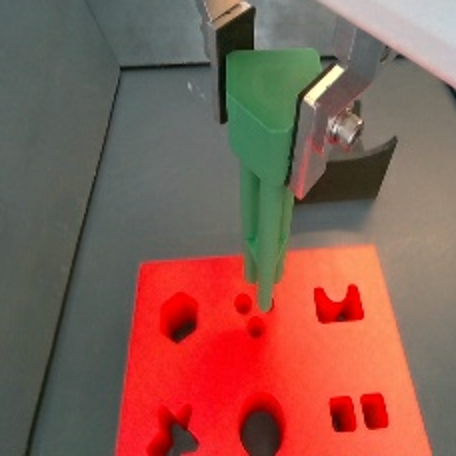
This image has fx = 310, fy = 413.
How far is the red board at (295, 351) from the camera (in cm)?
25.8
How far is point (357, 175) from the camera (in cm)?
36.6
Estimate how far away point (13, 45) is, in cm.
35.9
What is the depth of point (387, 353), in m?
0.257
